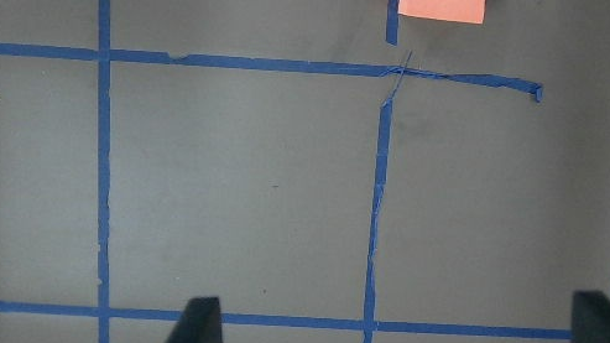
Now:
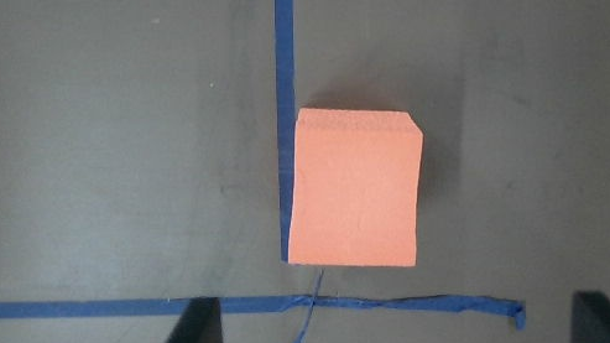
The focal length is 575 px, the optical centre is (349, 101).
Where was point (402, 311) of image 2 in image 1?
[461, 84]
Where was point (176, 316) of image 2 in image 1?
[312, 74]
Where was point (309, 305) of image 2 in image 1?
[401, 73]
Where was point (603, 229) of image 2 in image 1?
[598, 39]
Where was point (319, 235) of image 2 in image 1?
out of view
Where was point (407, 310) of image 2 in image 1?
[464, 83]
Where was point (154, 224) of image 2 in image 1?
[305, 9]
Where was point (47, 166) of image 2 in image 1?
out of view
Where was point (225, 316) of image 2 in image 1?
[345, 76]
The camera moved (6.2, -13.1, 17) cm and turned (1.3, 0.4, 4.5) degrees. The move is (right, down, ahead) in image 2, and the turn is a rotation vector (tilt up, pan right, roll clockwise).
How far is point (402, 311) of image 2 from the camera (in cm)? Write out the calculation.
Match in image 1: (461, 84)
Lens distortion: small
Corrected for the turn = (461, 84) rotated by (-1.3, -0.4, -4.5) degrees = (456, 88)
Parallax in y = 88 − 311 = -223 px
Pixels from centre = 88 − 101 = -13 px
Depth = (focal length × move down − pixels from centre × move ahead) / parallax = (575 × (-13.1) − (-13) × 17) / (-223) = (-7532.5 − (-221)) / (-223) = -7311.5 / (-223) = 32.8 cm
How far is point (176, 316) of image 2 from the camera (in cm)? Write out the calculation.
Match in image 1: (312, 74)
Lens distortion: small
Corrected for the turn = (312, 74) rotated by (-1.3, -0.4, -4.5) degrees = (307, 90)
Parallax in y = 90 − 316 = -226 px
Pixels from centre = 90 − 101 = -11 px
Depth = (focal length × move down − pixels from centre × move ahead) / parallax = (575 × (-13.1) − (-11) × 17) / (-226) = (-7532.5 − (-187)) / (-226) = -7345.5 / (-226) = 32.5 cm
